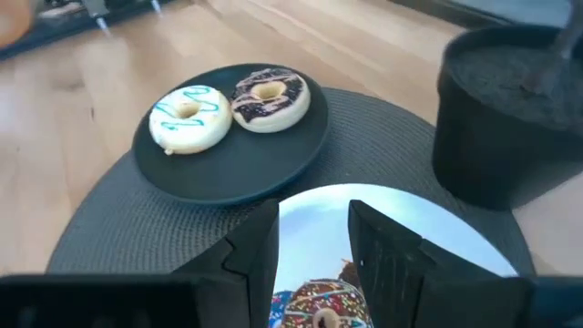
Query: Which object has the greater depth, pixel (561, 132) or pixel (138, 128)?
(A) pixel (561, 132) (B) pixel (138, 128)
Result: (B) pixel (138, 128)
Query: Please report how much more distance separates the camera from the white plate @ (435, 223) than from the sprinkled chocolate donut @ (319, 305).
(A) 0.09 metres (B) 0.05 metres
Result: (B) 0.05 metres
Query: Camera-to-pixel (63, 117) range?
(A) 0.22 metres (B) 0.39 metres
Result: (B) 0.39 metres
Query: Guess how far pixel (279, 268) is from the lens.
(A) 0.22 metres (B) 0.46 metres
Result: (A) 0.22 metres
